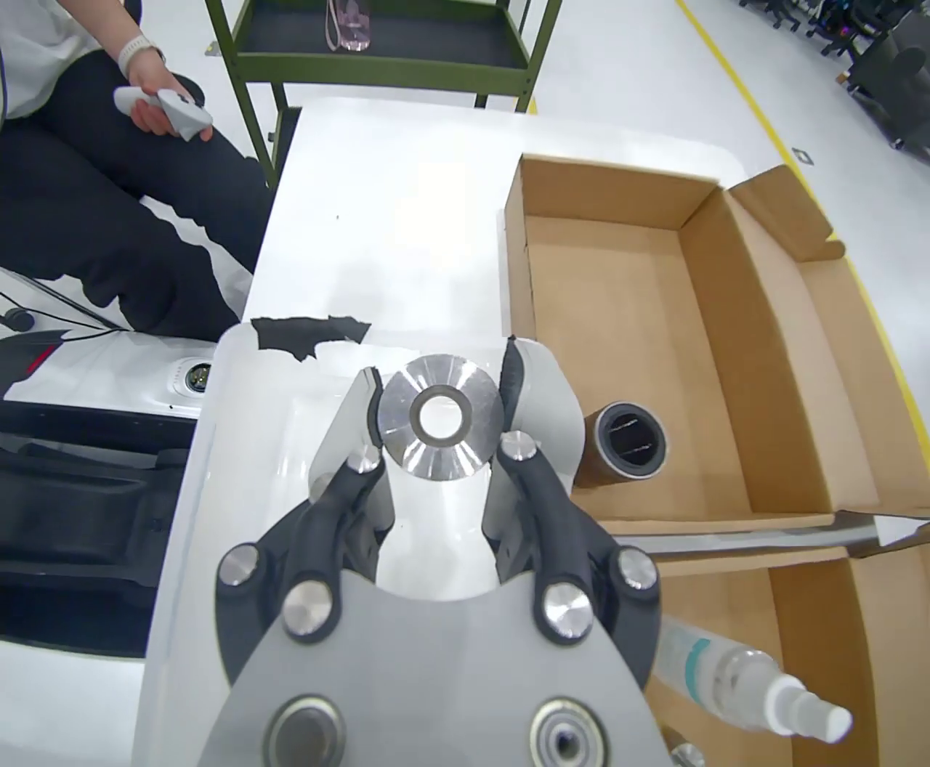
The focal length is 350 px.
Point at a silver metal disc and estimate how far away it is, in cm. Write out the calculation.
Location: (466, 438)
Edge pixels: (440, 354), (440, 480)
Size in pixels = 480 - 354 = 126 px
Real size: about 4.0 cm
Depth = focal length * real size / size in pixels = 350 * 4.0 / 126 = 11.1 cm
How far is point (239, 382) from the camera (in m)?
0.212
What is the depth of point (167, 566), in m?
0.151
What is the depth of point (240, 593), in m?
0.064
